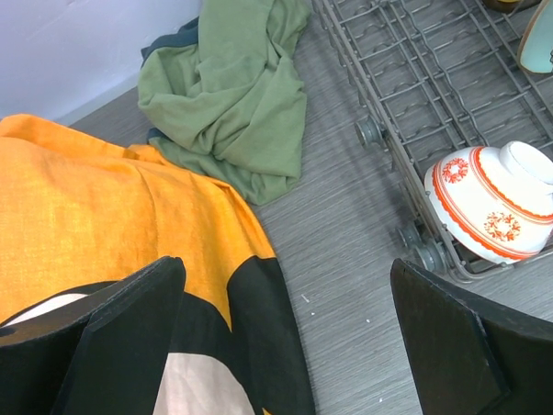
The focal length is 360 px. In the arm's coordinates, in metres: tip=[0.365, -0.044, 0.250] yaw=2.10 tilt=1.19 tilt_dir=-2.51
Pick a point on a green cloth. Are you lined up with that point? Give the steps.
Green cloth: at (225, 98)
Where the gripper would land, going straight down: (347, 304)
Offset right in the image ≈ -0.105 m
Offset up in the image ≈ 0.204 m
Image right, in the arm's axes = (cos(yaw), sin(yaw)) = (cos(2.10), sin(2.10)) = (-0.505, 0.863)
Image up, in the arm's axes = (-sin(yaw), cos(yaw)) = (-0.863, -0.505)
Move = offset right × image right + offset up × image up = -0.105 × (-0.505, 0.863) + 0.204 × (-0.863, -0.505) = (-0.123, -0.194) m
Goal = tip + move = (0.365, -0.044) + (-0.123, -0.194) = (0.242, -0.238) m
Length of the move = √((-0.123)² + (-0.194)²) = 0.230 m
Lined up (within 0.02 m)? 0.230 ≥ 0.02, so no
